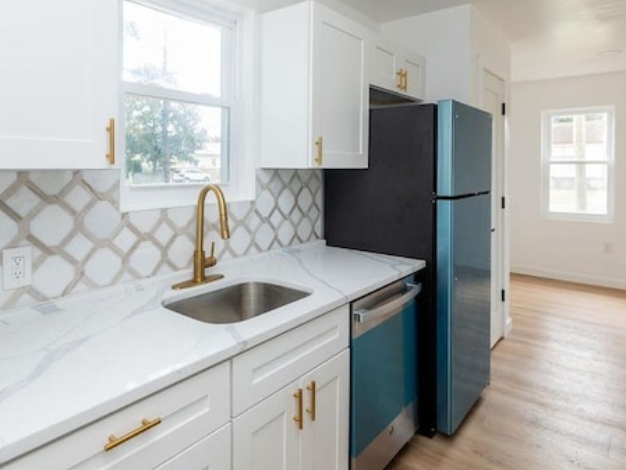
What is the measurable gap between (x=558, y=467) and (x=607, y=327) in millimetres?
2443

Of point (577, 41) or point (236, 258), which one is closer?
point (236, 258)

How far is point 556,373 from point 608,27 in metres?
2.45

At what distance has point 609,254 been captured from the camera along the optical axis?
5543 mm

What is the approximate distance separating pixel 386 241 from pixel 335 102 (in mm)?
748

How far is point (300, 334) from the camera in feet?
5.03

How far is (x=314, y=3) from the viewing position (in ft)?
6.70

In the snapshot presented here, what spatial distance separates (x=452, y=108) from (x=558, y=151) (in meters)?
4.22

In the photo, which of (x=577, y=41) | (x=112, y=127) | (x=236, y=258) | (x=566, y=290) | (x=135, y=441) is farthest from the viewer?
(x=566, y=290)

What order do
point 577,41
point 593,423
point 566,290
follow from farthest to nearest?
point 566,290 → point 577,41 → point 593,423

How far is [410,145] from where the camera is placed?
235 centimetres

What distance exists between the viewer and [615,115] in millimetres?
5361

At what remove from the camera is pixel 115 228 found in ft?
5.53

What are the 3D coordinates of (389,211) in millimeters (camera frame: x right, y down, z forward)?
(380, -120, 2455)

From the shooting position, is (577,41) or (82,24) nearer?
(82,24)

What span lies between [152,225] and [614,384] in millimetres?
2981

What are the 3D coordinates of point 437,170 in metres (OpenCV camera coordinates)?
(0.57, -0.30, 2.28)

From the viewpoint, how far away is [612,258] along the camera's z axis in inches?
218

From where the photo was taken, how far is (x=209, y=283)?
188 centimetres

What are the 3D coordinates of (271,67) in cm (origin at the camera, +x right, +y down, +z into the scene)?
(-19, -76, 218)

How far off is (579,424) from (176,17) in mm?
2812

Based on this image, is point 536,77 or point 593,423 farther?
point 536,77

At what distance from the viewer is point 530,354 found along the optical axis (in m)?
3.59
